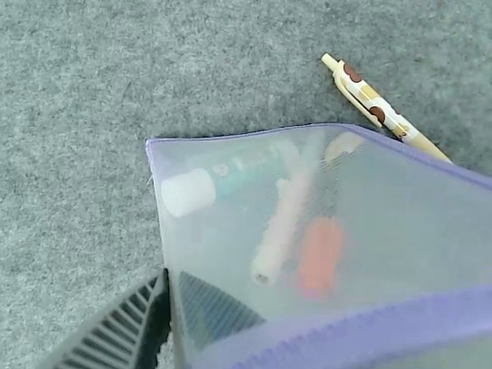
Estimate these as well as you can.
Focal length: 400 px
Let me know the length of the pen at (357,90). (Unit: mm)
My estimate is 84 mm.
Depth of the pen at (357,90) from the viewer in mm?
Maybe 251 mm.
